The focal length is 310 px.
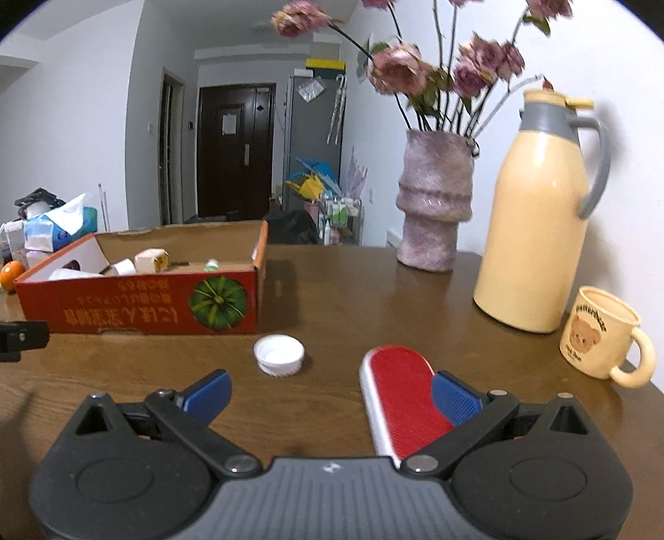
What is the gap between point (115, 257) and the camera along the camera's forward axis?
446 mm

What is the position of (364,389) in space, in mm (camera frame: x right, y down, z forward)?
(23, 65, 219)

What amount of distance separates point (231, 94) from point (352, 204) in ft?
11.081

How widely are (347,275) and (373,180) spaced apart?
1494 mm

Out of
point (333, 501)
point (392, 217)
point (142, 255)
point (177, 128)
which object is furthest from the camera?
point (177, 128)

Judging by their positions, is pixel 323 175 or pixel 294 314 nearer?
pixel 294 314

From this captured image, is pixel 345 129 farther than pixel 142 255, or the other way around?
pixel 345 129

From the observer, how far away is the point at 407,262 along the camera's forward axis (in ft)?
1.752

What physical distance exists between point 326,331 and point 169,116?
410.3cm

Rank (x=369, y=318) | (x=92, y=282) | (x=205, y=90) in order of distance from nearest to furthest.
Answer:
(x=92, y=282)
(x=369, y=318)
(x=205, y=90)

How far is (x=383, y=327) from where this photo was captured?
34.0 cm

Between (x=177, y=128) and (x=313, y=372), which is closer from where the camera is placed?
(x=313, y=372)

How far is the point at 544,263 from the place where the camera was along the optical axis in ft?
1.006

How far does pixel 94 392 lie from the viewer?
200mm

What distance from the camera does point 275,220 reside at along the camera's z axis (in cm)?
152.5

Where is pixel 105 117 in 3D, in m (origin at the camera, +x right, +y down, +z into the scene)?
(-2.007, -1.607, 1.789)

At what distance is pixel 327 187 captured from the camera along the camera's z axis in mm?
2456

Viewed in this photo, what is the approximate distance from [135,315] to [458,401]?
0.996 feet

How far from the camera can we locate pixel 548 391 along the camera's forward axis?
239 mm

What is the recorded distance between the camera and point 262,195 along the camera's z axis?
4.453 m

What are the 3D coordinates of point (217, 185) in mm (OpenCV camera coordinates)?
(-1770, -1739, 4251)

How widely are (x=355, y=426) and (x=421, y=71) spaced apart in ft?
1.244

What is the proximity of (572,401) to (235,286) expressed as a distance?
27.1cm
